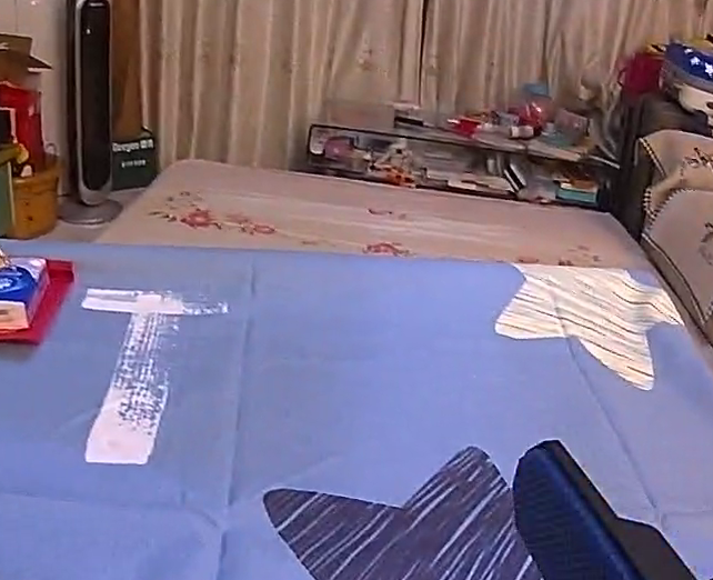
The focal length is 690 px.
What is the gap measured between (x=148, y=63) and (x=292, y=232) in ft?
4.240

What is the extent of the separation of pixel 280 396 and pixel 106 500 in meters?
0.135

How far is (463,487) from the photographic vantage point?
0.367 metres

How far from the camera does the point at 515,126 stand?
9.093 ft

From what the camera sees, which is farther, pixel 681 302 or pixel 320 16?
pixel 320 16

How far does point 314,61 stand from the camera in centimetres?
283.8

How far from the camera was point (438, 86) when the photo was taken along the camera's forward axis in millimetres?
2962

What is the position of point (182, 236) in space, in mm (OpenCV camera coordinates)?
(-525, -164, 2021)

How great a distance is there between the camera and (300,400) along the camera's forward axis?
41.9 cm

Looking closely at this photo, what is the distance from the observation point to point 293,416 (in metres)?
0.406

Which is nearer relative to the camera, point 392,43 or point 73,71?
point 73,71

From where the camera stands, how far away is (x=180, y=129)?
293.4 cm

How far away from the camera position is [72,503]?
31.3 cm

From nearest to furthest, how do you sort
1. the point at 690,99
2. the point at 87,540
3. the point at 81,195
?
the point at 87,540 < the point at 690,99 < the point at 81,195

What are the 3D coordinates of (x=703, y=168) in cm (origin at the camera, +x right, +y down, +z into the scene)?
(118.1, -38.6, 206.1)

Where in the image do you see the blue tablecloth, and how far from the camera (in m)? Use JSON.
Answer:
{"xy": [344, 381], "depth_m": 0.444}

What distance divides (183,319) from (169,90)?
263.7cm

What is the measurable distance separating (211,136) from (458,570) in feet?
9.349
